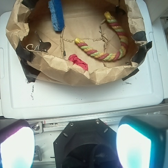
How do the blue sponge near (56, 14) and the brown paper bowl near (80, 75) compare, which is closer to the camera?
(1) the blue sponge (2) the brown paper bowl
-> (2) the brown paper bowl
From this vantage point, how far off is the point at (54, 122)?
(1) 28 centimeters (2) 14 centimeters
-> (1) 28 centimeters
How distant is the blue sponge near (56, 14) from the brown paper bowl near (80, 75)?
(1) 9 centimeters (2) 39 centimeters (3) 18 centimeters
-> (3) 18 centimeters
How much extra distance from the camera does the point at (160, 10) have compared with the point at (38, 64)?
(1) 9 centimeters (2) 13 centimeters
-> (1) 9 centimeters
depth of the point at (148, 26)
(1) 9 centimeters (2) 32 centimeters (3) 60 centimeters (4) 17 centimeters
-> (2) 32 centimeters
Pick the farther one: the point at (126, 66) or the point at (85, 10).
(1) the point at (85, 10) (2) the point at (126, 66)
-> (1) the point at (85, 10)
